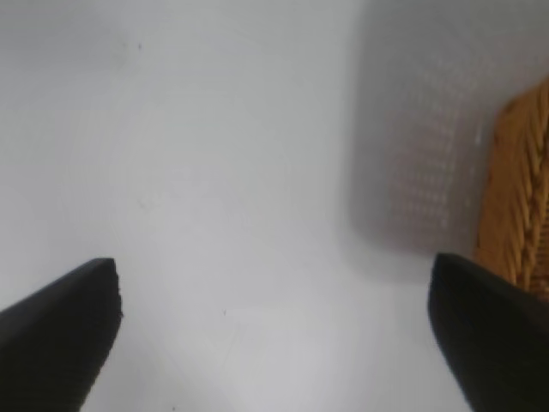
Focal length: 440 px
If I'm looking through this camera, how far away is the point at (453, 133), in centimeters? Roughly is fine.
28

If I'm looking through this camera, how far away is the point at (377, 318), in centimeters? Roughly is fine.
31

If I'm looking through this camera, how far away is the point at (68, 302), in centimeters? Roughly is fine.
10

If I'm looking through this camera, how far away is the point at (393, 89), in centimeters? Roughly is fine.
27

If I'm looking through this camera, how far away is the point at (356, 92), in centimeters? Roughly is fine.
27

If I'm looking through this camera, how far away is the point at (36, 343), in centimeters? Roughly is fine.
8

